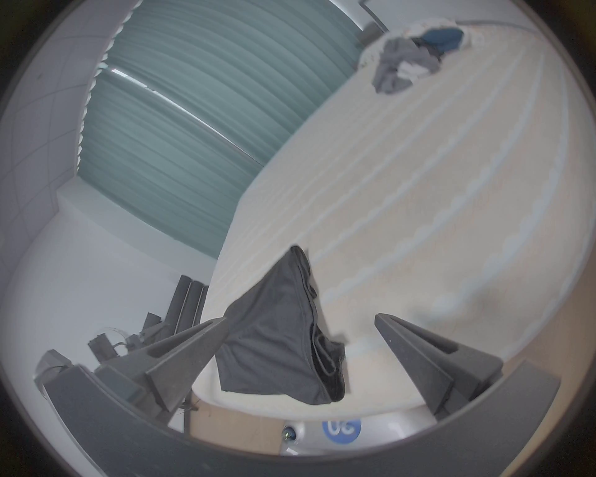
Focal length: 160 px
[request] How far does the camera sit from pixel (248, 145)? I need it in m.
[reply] 1.40 m
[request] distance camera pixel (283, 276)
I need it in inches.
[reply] 11 in
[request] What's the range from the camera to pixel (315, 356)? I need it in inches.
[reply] 6 in
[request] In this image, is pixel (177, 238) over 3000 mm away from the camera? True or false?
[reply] false
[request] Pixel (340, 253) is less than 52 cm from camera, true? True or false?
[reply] true
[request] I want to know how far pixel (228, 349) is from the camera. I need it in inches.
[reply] 11 in
